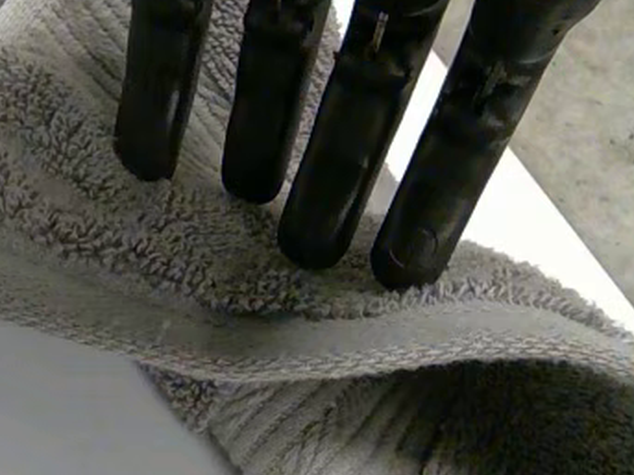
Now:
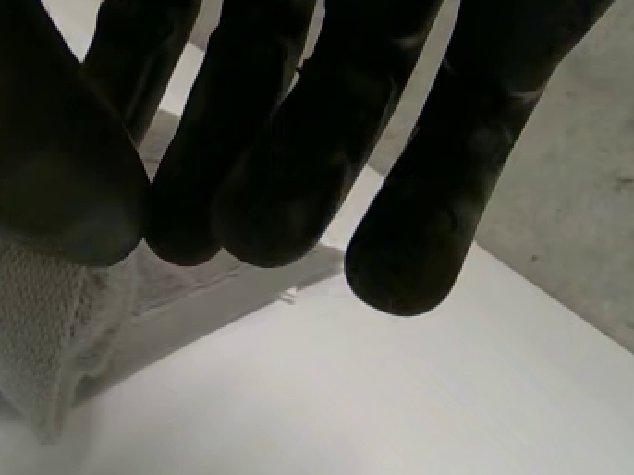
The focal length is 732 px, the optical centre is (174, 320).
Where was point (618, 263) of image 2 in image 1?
out of view
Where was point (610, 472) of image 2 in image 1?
out of view
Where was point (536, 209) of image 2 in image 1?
out of view
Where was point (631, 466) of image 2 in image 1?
out of view
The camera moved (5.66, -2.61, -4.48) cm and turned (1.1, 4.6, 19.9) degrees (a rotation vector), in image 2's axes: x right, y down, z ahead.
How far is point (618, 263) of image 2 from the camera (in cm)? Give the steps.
Match in image 1: out of view, so can't triangulate
Depth ~ 59.7 cm
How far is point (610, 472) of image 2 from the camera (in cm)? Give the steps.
Match in image 1: out of view, so can't triangulate
Depth ~ 39.4 cm
